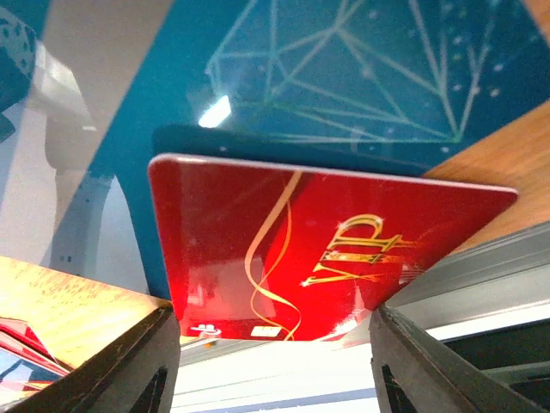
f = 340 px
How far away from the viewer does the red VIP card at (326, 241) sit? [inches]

approx. 2.5 in

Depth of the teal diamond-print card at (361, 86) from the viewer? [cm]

approx. 3.8 cm

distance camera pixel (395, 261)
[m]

approx. 0.070 m

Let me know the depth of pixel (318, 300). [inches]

approx. 3.3 in

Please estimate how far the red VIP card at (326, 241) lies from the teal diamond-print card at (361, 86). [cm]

approx. 3.2 cm

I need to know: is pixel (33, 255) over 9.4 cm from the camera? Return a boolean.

false

